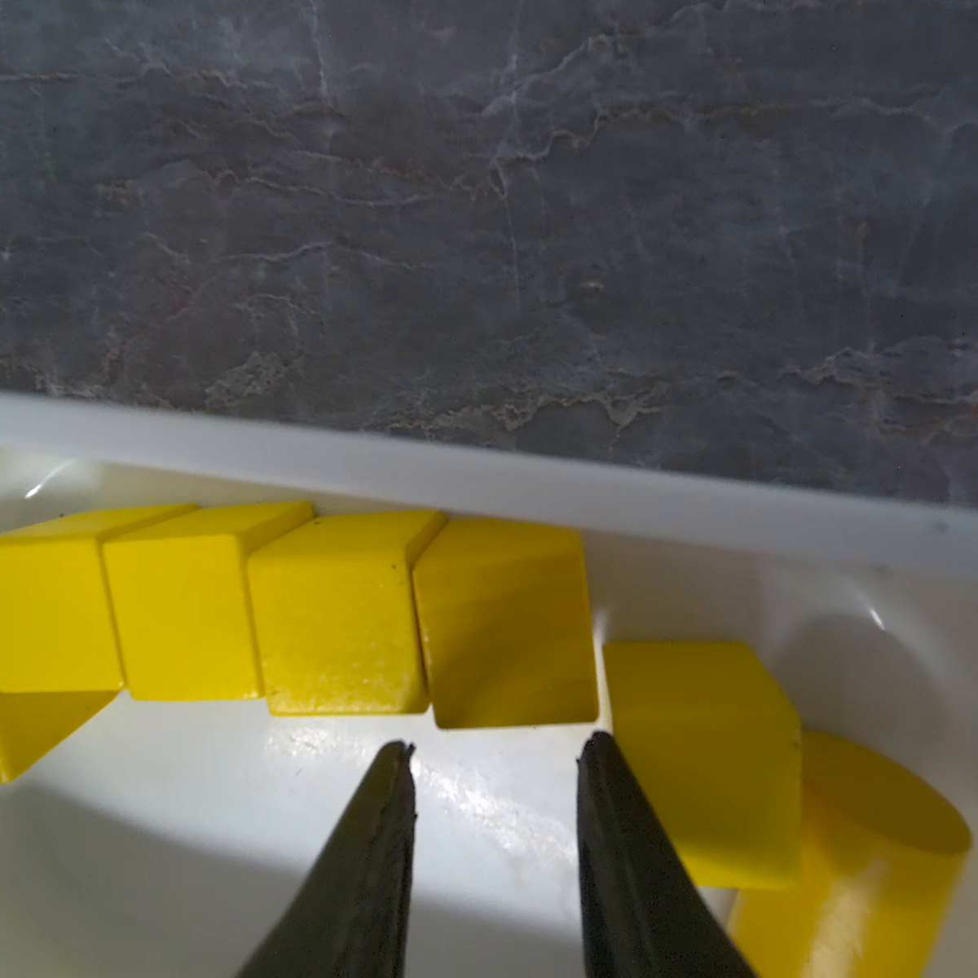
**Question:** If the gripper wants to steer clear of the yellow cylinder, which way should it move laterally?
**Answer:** Left

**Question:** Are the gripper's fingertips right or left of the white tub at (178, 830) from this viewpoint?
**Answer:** Right

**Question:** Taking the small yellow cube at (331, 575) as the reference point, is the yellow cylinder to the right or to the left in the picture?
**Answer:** Right

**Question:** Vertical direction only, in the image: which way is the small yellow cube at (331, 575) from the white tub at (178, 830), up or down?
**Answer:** Up

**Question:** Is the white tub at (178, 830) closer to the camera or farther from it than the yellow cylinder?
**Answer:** Farther

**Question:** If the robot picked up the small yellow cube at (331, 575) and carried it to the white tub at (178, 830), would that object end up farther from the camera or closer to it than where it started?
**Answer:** Farther

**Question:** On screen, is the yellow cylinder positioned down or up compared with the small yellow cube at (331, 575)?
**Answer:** Down

